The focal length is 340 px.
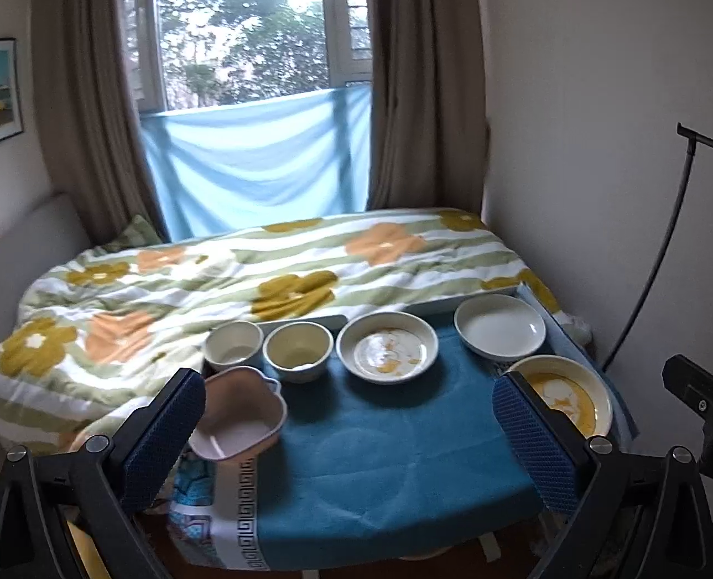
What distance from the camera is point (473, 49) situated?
4.016 feet

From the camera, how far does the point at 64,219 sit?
3.936ft

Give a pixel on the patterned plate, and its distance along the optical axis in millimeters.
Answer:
[387, 347], 605 millimeters

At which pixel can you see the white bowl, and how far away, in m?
(233, 344), 0.604 m

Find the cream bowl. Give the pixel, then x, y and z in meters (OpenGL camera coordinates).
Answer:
(298, 350), at (-0.101, -0.107, -0.588)

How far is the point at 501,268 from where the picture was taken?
3.708 ft

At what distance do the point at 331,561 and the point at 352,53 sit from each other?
1.851m

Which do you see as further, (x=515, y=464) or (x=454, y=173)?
(x=454, y=173)

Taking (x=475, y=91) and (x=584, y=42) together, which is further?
(x=475, y=91)

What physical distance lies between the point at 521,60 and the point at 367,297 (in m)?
1.117

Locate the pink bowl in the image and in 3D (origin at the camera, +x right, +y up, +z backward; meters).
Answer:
[239,413], at (-0.185, -0.199, -0.492)

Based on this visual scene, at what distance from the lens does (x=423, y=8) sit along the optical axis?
111.0 centimetres

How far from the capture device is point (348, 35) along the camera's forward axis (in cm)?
133.3

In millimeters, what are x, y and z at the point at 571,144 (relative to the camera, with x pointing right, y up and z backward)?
(716, 472, -888)

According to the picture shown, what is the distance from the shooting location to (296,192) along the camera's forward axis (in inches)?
67.15

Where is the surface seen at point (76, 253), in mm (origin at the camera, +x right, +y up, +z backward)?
(-1400, 165, -1266)

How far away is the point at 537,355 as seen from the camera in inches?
21.82

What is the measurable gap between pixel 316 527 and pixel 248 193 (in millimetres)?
1619

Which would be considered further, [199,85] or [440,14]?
[199,85]

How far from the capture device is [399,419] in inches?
18.96

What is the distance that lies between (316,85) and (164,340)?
53.51 inches
